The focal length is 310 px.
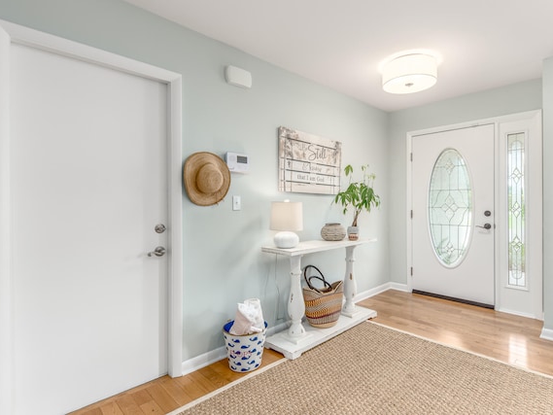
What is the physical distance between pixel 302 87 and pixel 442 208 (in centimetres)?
224

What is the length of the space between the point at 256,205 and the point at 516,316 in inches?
116

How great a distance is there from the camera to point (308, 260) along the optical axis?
10.0 feet

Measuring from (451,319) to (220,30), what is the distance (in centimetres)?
330

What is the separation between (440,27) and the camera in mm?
2104

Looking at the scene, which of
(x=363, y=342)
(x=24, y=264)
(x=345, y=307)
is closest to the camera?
(x=24, y=264)

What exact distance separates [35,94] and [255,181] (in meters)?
1.46

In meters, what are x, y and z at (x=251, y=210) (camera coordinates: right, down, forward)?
(-0.20, 0.02, 2.55)

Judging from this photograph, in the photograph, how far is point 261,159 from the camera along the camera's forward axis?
2639 millimetres

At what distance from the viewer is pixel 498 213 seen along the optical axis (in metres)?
3.24

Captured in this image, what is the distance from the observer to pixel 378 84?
124 inches

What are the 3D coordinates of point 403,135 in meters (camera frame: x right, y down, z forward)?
(1.68, -0.95, 4.00)

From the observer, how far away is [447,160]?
11.9ft

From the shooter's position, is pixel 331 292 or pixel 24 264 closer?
pixel 24 264

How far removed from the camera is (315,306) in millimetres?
2659

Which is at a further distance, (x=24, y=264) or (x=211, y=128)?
(x=211, y=128)

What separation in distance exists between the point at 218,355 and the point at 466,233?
2982 millimetres

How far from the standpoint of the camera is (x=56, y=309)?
1.75 metres

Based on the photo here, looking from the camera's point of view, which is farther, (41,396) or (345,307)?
(345,307)

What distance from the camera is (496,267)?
327 centimetres

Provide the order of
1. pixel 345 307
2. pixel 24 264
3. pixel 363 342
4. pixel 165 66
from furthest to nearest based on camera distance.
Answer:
pixel 345 307, pixel 363 342, pixel 165 66, pixel 24 264

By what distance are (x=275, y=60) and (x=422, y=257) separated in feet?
9.50

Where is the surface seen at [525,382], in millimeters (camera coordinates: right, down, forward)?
(1599, 1123, 1914)
